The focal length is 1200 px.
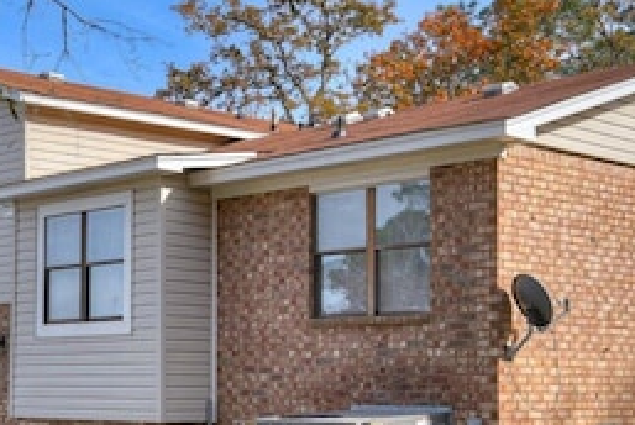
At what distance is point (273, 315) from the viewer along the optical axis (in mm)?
12859

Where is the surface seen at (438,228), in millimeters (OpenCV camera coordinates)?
(1138, 159, 11560)

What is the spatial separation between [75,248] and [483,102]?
4.96 metres

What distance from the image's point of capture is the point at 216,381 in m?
13.2

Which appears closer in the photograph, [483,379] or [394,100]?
[483,379]

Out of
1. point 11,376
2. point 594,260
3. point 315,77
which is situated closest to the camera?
point 594,260

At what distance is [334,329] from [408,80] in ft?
62.9

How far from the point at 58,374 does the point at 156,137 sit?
426 centimetres

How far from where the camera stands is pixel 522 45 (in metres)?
30.9

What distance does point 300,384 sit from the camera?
1251 cm

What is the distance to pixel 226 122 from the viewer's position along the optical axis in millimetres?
18225

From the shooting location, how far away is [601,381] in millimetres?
12364

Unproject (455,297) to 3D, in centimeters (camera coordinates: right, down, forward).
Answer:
(128, 80, 1135)

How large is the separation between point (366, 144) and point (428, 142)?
677 millimetres

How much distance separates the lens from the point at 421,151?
1160 cm

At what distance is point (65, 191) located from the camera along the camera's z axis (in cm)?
1384

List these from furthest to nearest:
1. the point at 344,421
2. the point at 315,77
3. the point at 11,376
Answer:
1. the point at 315,77
2. the point at 11,376
3. the point at 344,421

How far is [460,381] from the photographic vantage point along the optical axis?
442 inches

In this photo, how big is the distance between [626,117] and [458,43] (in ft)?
60.0

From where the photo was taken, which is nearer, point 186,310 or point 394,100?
point 186,310

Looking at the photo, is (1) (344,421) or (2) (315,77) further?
(2) (315,77)

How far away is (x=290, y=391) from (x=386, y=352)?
4.37 ft

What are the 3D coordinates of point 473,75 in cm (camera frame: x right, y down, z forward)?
(401, -355, 3208)
